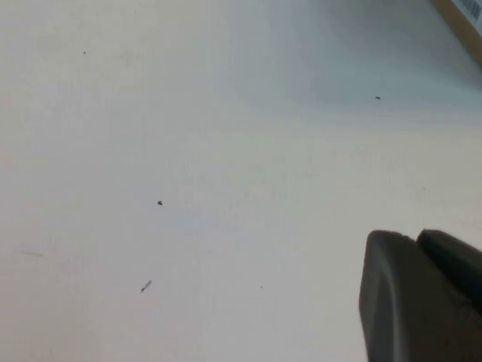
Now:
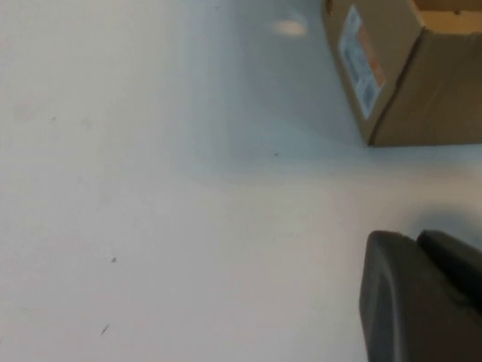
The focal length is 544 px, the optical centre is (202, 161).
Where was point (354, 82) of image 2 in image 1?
[473, 18]
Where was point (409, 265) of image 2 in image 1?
on the gripper
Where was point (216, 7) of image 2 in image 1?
out of view
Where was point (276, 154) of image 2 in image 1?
[375, 98]
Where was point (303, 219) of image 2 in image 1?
[425, 170]
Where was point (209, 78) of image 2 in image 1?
[278, 21]
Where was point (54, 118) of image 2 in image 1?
[83, 53]
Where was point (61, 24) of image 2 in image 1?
out of view
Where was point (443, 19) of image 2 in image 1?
out of view
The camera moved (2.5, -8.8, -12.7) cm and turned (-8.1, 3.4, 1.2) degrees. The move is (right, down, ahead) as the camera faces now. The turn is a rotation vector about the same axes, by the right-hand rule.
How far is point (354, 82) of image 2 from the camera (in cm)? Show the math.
In image 1: (473, 18)
Lens distortion: small
Corrected for the turn = (473, 18) rotated by (8.1, -3.4, -1.2) degrees = (442, -68)
Parallax in y = -68 − 82 = -150 px
Pixels from centre = -68 − 161 = -229 px
Depth = (focal length × move down − pixels from centre × move ahead) / parallax = (544 × (-8.8) − (-229) × (-12.7)) / (-150) = (-4787.2 − 2908.3) / (-150) = -7695.5 / (-150) = 51.3 cm
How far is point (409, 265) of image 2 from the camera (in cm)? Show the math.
In image 1: it moves with the camera, so can't triangulate
Depth ≈ 9.3 cm
